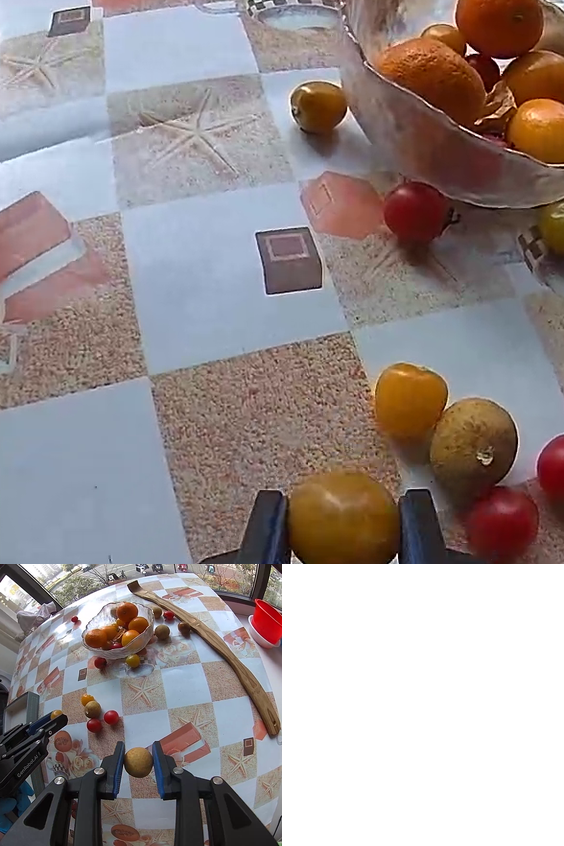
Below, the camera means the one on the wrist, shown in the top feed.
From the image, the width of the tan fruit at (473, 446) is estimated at 27 mm.
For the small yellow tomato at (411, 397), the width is 21 mm.
